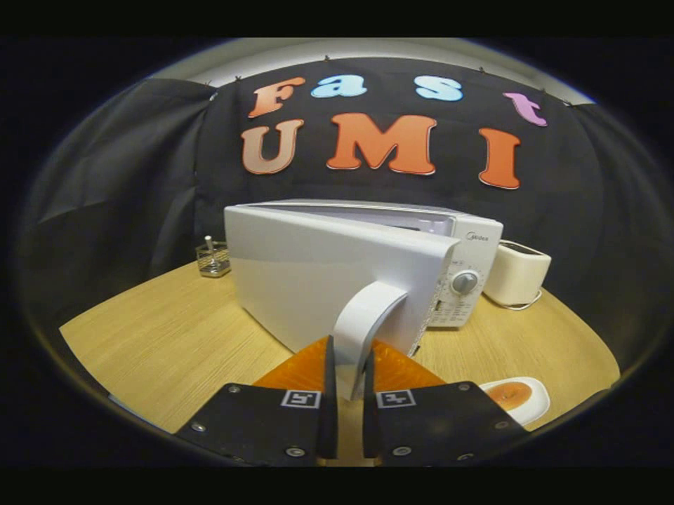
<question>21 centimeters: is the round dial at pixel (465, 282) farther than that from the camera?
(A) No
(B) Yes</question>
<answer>B</answer>
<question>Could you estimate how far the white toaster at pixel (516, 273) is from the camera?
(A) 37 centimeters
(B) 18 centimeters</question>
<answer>A</answer>
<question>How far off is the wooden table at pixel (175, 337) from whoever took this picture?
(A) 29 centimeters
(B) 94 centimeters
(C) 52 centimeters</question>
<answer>A</answer>
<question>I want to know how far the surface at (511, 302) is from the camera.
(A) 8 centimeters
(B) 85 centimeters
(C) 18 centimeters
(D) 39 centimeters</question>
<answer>D</answer>
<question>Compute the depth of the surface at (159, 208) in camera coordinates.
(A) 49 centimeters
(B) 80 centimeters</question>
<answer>B</answer>
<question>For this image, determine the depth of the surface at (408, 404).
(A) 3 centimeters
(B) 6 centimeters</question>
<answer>B</answer>
